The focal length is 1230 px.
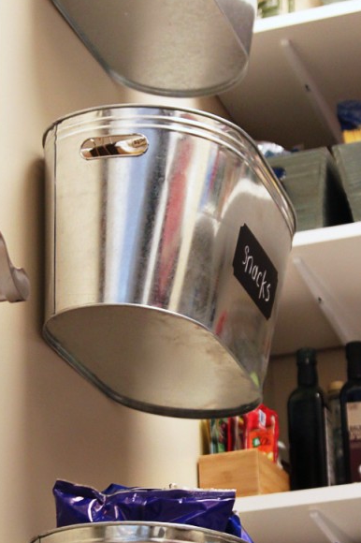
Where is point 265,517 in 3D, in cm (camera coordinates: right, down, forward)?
(12, 33, 166)

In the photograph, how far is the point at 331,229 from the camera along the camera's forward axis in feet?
5.77

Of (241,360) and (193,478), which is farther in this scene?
(193,478)

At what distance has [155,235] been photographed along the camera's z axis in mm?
1236

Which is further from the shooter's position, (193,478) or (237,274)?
(193,478)

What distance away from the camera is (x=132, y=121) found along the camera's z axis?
4.20 feet

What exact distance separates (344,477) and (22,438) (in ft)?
2.41

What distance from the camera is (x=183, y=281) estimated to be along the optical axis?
48.8 inches

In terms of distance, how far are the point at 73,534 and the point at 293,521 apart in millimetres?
606

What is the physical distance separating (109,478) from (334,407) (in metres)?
0.57

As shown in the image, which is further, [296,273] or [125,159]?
[296,273]

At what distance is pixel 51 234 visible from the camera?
129cm

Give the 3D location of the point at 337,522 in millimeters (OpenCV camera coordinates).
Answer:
(218, 350, 1698)

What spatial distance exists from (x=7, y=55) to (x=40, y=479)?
453mm

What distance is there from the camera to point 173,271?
1.24 meters

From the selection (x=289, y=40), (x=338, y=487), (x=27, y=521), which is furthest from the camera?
(x=289, y=40)

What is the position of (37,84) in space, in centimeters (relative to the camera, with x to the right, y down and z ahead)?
(-16, -21, 140)

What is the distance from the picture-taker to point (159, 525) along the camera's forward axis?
1.14 meters

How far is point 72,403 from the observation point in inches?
53.7

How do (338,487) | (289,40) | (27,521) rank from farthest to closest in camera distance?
(289,40)
(338,487)
(27,521)

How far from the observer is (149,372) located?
4.64 ft

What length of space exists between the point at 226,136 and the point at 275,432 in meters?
0.61

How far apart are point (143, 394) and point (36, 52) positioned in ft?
1.37
